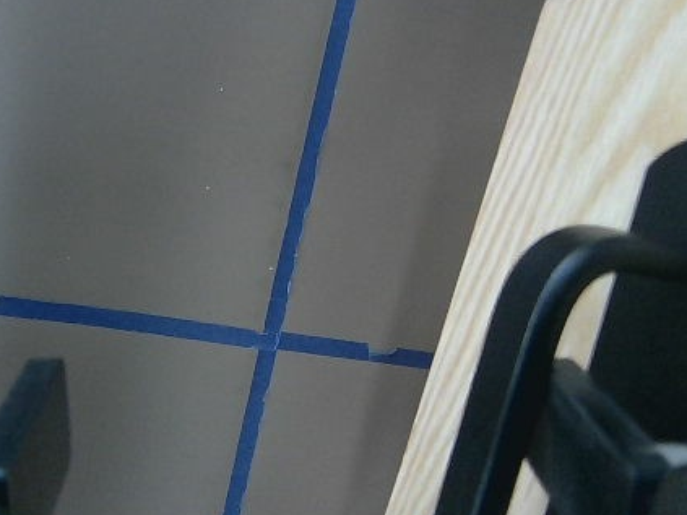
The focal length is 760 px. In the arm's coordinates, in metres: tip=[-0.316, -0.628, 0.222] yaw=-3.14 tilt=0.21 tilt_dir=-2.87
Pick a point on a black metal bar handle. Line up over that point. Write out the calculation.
Black metal bar handle: at (502, 411)
Spot straight below the gripper: (185, 210)
Gap right in the picture ≈ 0.028 m
Gap up in the picture ≈ 0.005 m (as if seen from straight overhead; perspective puts the point's pixel below the landing spot)
Picture right, in the arm's axes = (cos(yaw), sin(yaw)) = (cos(-3.14), sin(-3.14)) = (-1.000, -0.002)
Picture up, in the arm's axes = (-sin(yaw), cos(yaw)) = (0.002, -1.000)
Move = gap right * picture right + gap up * picture up = 0.028 * (-1.000, -0.002) + 0.005 * (0.002, -1.000) = (-0.028, -0.005) m
Goal = tip + move = (-0.316, -0.628) + (-0.028, -0.005) = (-0.344, -0.633) m
Length of the move = sqrt((-0.028)^2 + (-0.005)^2) = 0.028 m
Lined up to begin with (within 0.02 m)? 0.028 >= 0.02, so no
